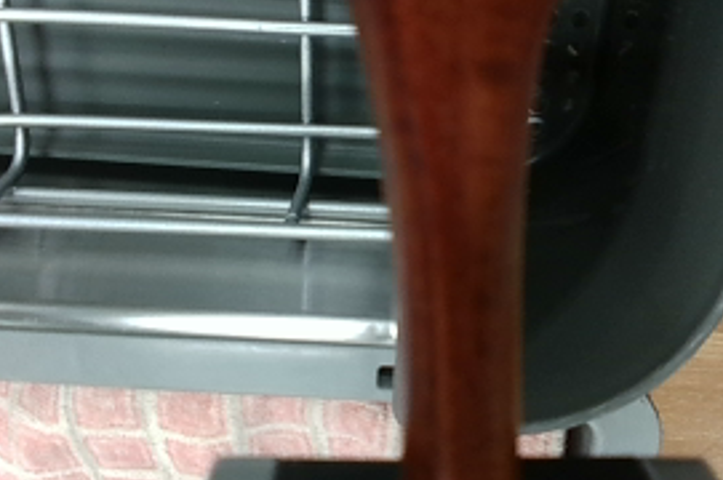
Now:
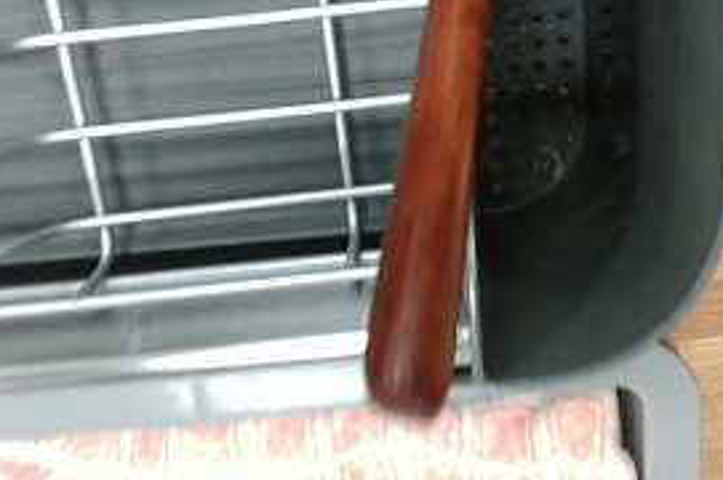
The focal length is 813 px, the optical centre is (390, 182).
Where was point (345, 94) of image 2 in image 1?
[315, 15]
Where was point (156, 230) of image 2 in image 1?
[83, 136]
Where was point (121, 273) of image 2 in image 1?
[32, 183]
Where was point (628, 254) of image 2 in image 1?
[608, 277]
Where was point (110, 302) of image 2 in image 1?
[11, 223]
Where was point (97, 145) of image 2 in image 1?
[19, 29]
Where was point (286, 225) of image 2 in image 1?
[232, 153]
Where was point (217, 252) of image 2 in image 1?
[149, 172]
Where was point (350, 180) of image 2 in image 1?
[310, 115]
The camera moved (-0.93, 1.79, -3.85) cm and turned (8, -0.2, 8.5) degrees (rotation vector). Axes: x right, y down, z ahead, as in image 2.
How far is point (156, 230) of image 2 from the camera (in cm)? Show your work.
Match in image 1: (83, 136)
Lens distortion: small
With the camera's turn undone = (83, 136) rotated by (-8, 0.2, -8.5) degrees = (89, 295)
Shift in x = 89 - 156 = -67 px
Pixels from centre = 89 - 390 = -301 px
Depth = (focal length × move right - pixels from centre × move ahead) / shift = (813 × (-0.93) - (-301) × (-3.85)) / (-67) = (-756.09 - 1158.85) / (-67) = -1914.94 / (-67) = 28.6 cm
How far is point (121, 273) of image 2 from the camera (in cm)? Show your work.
Match in image 1: (32, 183)
Lens distortion: small
With the camera's turn undone = (32, 183) rotated by (-8, 0.2, -8.5) degrees = (43, 351)
Shift in x = 43 - 121 = -78 px
Pixels from centre = 43 - 390 = -347 px
Depth = (focal length × move right - pixels from centre × move ahead) / shift = (813 × (-0.93) - (-347) × (-3.85)) / (-78) = (-756.09 - 1335.95) / (-78) = -2092.04 / (-78) = 26.8 cm
